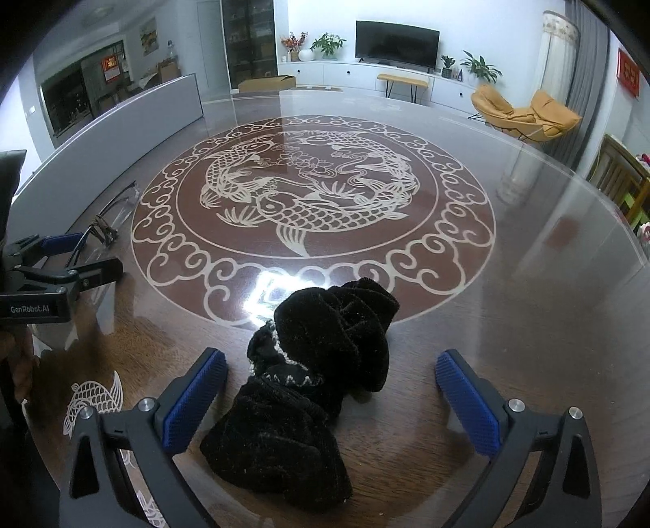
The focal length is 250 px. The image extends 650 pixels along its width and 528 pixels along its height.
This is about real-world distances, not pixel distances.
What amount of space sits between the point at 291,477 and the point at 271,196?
19.0 centimetres

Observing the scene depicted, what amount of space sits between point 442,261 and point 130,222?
0.910ft

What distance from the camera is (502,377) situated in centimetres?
10.6

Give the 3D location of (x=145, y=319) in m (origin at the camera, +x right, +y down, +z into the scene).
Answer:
(-0.118, 0.026, 0.127)

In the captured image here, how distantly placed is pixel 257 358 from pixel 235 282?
0.07 metres

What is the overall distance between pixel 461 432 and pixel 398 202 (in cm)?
16.8

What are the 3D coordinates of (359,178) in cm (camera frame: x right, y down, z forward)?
(2.7, -9.0, 21.0)

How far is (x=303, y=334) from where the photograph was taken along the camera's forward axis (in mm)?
90

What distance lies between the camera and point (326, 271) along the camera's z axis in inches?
5.85

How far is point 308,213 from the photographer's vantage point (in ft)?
0.59

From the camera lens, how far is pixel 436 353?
0.12 m

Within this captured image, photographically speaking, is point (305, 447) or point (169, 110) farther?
point (169, 110)

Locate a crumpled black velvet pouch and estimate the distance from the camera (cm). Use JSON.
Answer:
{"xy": [313, 373], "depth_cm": 8.7}

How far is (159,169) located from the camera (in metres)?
0.25

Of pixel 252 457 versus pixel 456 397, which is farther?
pixel 456 397

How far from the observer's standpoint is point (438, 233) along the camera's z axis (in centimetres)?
16.9

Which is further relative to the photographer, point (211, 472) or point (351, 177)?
point (351, 177)

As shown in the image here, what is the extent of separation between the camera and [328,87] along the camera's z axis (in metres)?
2.28
